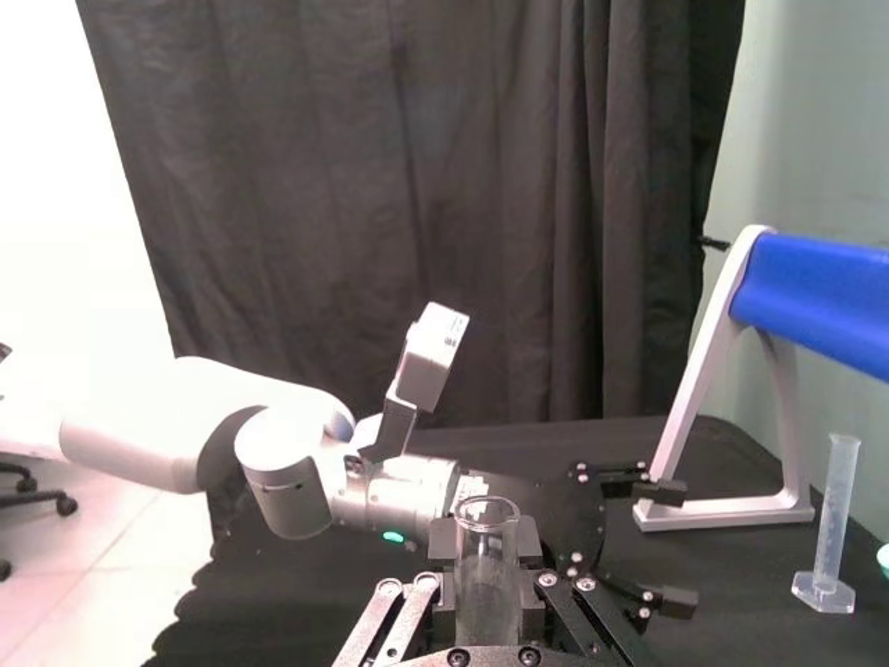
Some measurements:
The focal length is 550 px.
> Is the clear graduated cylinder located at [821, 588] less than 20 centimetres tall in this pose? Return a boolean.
True
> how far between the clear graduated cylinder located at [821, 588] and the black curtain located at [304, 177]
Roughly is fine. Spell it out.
One hundred ten centimetres
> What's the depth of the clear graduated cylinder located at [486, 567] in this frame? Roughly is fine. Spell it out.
Thirteen centimetres
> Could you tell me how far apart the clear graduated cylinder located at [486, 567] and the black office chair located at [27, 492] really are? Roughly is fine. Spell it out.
Two hundred thirty-seven centimetres
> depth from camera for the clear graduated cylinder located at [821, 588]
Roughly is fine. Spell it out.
Forty-two centimetres
